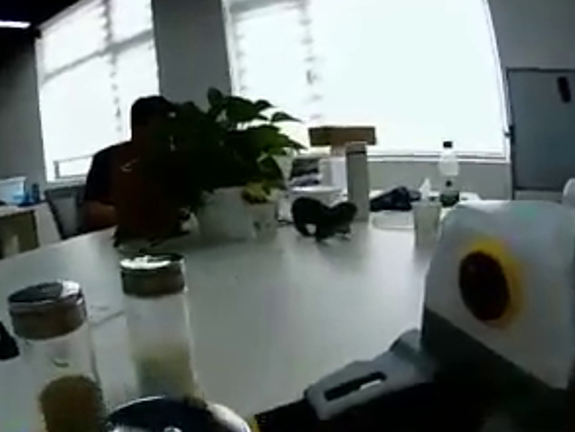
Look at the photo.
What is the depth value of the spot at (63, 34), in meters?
3.42 meters

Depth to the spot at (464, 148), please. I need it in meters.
2.26 meters

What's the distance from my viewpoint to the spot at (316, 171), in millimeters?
2051 millimeters

